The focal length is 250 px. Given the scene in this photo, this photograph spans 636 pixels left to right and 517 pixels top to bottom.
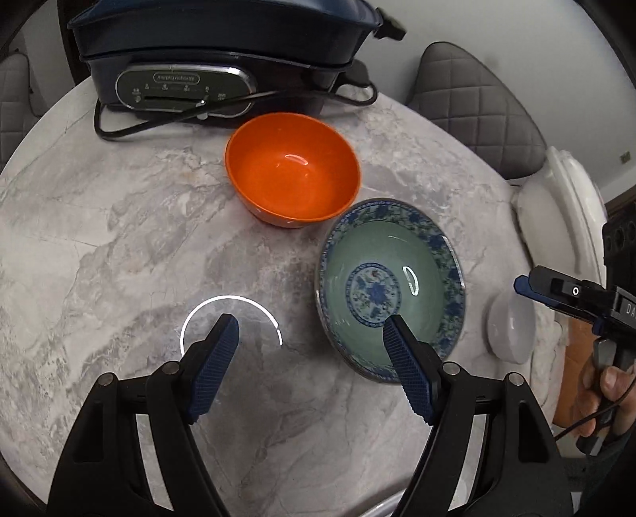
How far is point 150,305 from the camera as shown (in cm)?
16.3

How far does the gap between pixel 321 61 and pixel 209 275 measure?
200mm

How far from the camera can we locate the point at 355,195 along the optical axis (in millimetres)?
188

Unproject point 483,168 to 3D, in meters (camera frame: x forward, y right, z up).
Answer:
(0.381, 0.341, 0.173)

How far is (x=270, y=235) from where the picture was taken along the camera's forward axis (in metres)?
0.210

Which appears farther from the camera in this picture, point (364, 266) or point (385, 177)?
point (385, 177)

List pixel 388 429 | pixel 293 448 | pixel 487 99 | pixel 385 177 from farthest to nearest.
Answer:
pixel 487 99, pixel 385 177, pixel 388 429, pixel 293 448

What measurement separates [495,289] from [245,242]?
33.6 cm

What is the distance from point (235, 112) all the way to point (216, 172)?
0.200 ft

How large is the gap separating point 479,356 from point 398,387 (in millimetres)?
135

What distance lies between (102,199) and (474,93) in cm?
84.2

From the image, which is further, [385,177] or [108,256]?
[385,177]

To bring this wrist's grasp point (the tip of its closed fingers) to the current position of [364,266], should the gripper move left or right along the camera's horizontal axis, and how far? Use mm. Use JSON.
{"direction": "right", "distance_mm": 46}

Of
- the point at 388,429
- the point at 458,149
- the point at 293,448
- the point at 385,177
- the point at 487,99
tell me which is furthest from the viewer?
the point at 487,99

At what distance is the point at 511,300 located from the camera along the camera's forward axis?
22.3 centimetres

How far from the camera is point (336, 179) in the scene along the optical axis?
0.713 feet

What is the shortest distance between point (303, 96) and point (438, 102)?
60.1 centimetres

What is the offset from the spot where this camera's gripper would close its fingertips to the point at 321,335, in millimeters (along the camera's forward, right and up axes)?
(66, 8, -30)

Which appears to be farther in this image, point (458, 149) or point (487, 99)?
point (487, 99)

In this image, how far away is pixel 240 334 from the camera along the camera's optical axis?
7.02 inches

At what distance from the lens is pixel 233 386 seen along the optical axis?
164 mm

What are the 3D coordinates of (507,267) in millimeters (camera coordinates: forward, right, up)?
(309, 320, -19)

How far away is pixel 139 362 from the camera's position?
0.146 m

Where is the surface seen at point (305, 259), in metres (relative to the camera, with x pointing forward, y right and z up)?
(0.213, -0.005, -0.003)

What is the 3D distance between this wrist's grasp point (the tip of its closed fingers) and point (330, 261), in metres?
0.054

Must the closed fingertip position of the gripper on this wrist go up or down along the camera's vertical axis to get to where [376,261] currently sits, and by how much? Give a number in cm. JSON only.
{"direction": "up", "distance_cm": 3.0}

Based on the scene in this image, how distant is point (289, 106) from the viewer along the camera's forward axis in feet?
0.687
